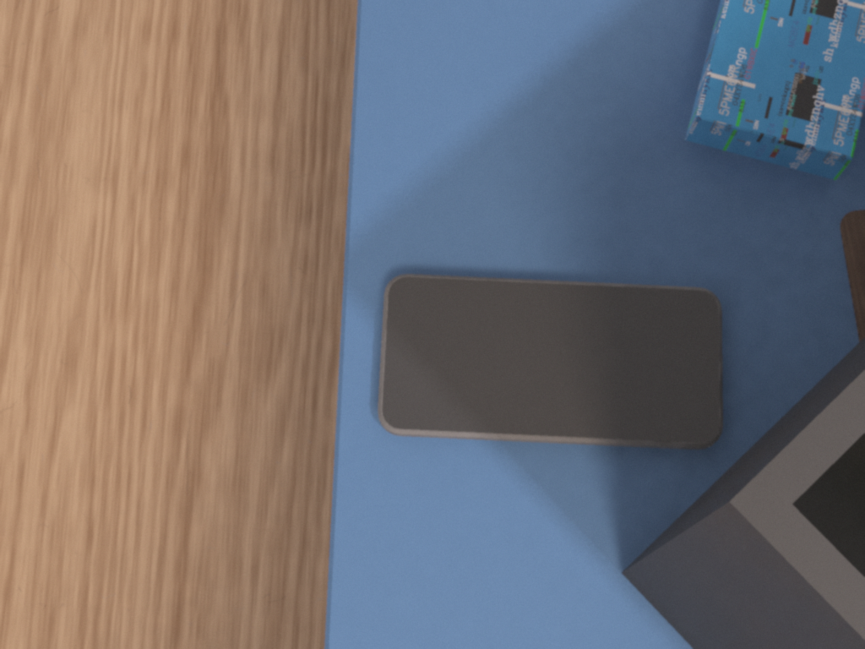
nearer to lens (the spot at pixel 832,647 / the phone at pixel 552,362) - The spot at pixel 832,647
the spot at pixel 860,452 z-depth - 63.9 cm
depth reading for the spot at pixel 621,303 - 65.1 cm
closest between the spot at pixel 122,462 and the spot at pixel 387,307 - The spot at pixel 387,307
